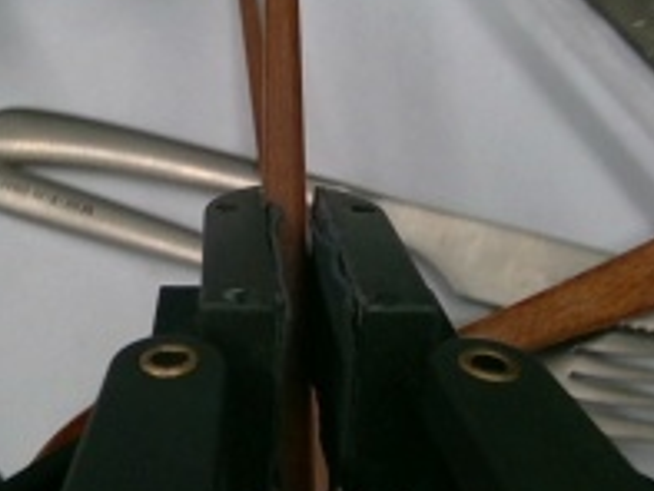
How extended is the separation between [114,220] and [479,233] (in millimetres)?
90

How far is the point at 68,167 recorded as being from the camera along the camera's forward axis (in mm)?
189

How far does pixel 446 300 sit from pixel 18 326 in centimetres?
10.4

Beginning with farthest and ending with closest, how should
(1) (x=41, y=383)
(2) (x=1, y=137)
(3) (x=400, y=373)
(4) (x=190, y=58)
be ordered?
(4) (x=190, y=58) > (2) (x=1, y=137) > (1) (x=41, y=383) > (3) (x=400, y=373)

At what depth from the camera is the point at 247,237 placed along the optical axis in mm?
84

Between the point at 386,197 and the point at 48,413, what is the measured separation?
9.7cm

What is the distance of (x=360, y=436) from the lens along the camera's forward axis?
0.241 feet

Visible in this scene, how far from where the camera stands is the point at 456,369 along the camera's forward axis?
68 mm

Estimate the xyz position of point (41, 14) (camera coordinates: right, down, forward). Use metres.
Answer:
(-0.092, -0.074, 0.218)

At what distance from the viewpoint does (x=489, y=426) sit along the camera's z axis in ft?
0.198

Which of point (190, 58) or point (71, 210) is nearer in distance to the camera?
point (71, 210)

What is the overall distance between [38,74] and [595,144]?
6.22 inches

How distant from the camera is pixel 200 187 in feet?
0.611

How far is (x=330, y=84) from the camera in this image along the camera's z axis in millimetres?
205

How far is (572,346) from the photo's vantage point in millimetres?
169

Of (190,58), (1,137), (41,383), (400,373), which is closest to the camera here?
(400,373)

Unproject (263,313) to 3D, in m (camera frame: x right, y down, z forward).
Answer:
(-0.006, 0.006, 0.070)

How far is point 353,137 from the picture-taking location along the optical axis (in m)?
0.197

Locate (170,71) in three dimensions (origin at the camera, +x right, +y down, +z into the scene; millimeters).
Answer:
(-46, -52, 207)

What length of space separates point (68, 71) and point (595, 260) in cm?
15.3

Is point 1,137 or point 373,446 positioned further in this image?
point 1,137

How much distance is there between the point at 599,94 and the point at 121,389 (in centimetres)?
17.6

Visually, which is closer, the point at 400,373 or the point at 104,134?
the point at 400,373
